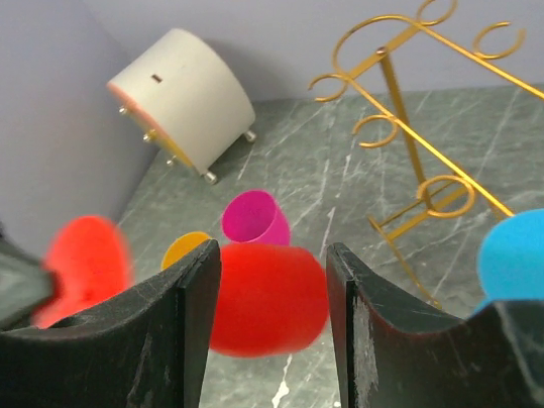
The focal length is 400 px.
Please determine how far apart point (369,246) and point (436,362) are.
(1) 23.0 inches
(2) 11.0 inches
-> 1
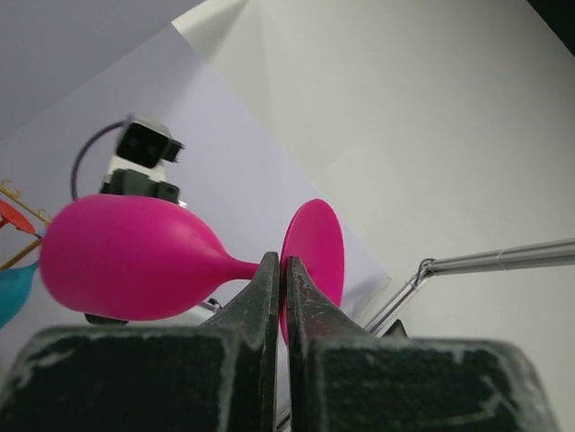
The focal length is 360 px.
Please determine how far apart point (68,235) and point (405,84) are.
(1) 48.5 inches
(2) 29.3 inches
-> 1
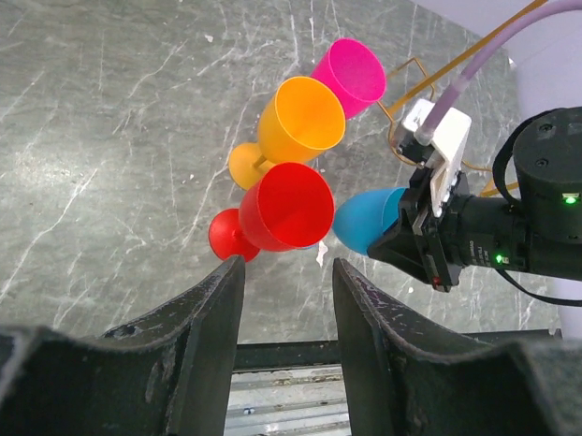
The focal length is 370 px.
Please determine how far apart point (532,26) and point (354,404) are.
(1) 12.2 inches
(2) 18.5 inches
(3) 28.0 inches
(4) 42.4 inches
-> 4
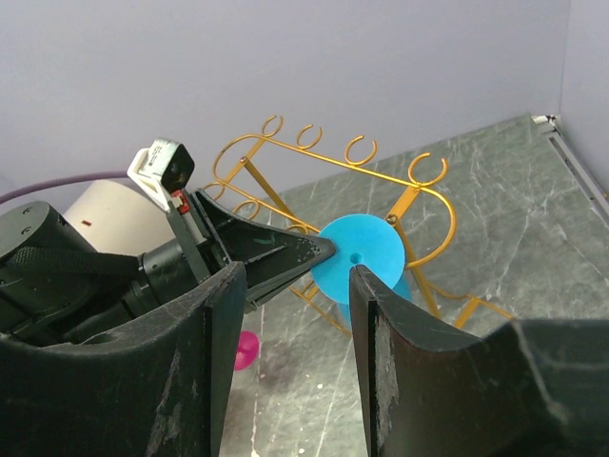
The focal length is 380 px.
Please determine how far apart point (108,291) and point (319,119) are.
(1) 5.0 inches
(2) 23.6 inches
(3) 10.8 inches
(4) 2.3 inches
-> 2
